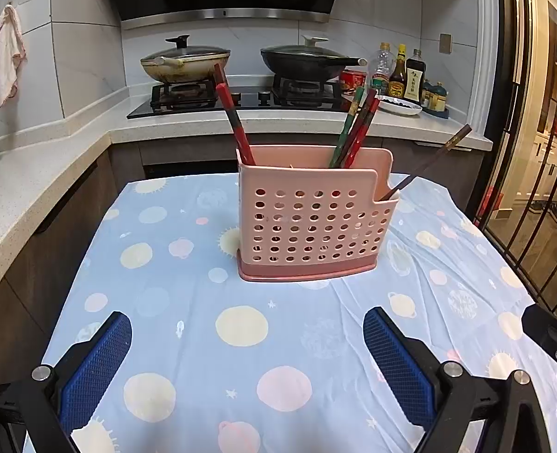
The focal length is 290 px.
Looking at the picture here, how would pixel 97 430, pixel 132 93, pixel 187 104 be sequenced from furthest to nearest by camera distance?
pixel 132 93 > pixel 187 104 > pixel 97 430

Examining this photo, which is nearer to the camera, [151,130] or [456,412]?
[456,412]

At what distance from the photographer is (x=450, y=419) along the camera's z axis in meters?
0.049

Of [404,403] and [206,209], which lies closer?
[404,403]

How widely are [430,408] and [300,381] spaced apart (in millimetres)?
199

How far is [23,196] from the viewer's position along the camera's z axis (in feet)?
1.160

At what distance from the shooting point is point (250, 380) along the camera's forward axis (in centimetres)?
23.2

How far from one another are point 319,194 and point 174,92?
84.3cm

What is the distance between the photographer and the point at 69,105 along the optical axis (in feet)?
1.997

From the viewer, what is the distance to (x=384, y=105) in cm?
89.5

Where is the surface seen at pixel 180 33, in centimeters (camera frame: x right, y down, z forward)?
(-39.6, -83.3, 96.9)

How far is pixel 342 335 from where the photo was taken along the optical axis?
28.0 cm

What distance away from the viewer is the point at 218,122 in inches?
27.15

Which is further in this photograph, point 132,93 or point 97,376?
point 132,93

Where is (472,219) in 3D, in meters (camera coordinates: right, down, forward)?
(0.870, -0.033, 1.061)

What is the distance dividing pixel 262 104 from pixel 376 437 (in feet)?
2.840

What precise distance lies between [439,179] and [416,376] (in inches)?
40.80

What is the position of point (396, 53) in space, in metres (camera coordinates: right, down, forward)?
(0.599, -0.829, 1.122)

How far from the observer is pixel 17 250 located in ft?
0.962

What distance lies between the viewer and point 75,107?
64.5 cm

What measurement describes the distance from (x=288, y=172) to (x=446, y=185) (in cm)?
93.9

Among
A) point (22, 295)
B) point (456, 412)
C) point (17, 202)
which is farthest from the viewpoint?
point (17, 202)

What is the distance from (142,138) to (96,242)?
1.360 ft
